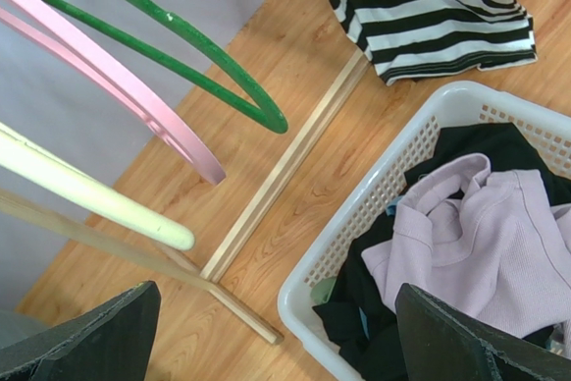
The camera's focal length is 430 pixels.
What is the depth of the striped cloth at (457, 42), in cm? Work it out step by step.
Actual size ≈ 23.7 cm
Edges: (353, 42), (534, 42)
Apparent size = 534 − 353 = 181 px
Depth = focal length × actual size / apparent size = 430 × 23.7 / 181 = 56.3 cm
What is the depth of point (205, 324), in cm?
61.9
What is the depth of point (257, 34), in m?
0.755
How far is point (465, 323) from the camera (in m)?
0.102
